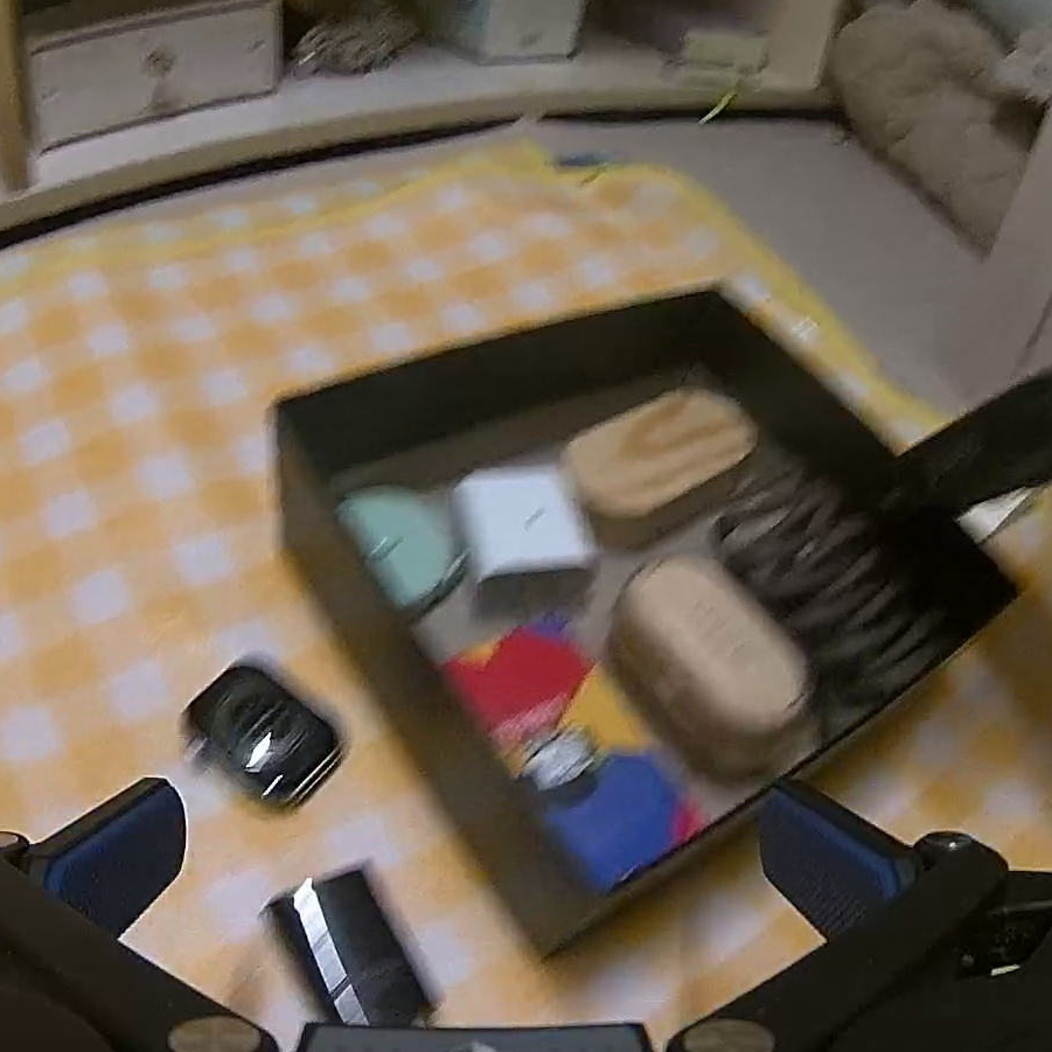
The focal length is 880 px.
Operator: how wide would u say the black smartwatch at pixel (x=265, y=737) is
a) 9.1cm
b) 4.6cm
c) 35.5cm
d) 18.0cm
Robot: b
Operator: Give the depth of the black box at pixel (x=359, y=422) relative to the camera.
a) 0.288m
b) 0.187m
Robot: a
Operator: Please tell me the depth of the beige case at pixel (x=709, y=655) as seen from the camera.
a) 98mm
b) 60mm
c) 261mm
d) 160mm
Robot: c
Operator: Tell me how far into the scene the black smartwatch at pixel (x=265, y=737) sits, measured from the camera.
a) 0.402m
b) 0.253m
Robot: b
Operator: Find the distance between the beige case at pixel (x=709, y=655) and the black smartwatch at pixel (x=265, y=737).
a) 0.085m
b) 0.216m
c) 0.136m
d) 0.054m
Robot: c
